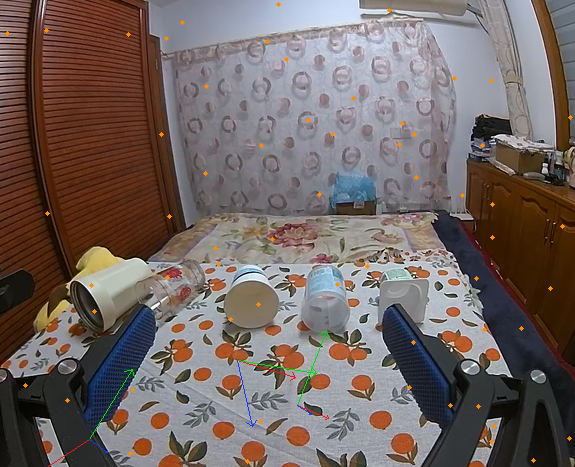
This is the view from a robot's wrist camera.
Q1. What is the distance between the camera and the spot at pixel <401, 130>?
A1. 1.96 m

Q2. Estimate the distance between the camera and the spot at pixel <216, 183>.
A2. 2.41 m

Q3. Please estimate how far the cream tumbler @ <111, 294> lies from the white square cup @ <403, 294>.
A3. 0.40 m

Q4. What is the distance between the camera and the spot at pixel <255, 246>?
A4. 1.31 m

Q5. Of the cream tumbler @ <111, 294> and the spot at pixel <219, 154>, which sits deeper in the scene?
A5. The spot at pixel <219, 154>

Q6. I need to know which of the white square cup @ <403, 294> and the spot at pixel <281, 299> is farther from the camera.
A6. The spot at pixel <281, 299>

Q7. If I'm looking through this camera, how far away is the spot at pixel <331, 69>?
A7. 1.91 m

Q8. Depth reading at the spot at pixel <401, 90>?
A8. 1.85 m

